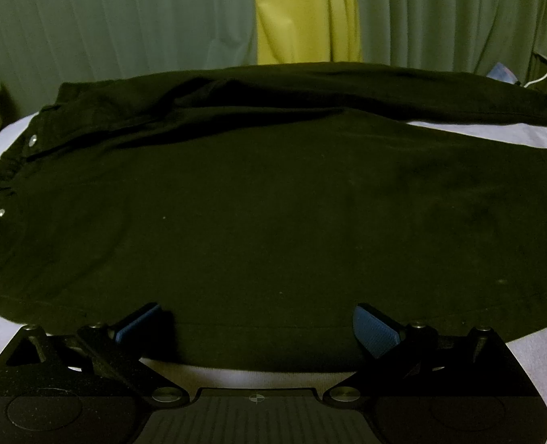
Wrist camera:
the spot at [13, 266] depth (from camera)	16 cm
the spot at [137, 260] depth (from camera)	16 cm
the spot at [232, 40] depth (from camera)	92 cm
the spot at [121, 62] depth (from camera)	102 cm
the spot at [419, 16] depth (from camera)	87 cm
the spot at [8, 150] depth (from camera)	26 cm
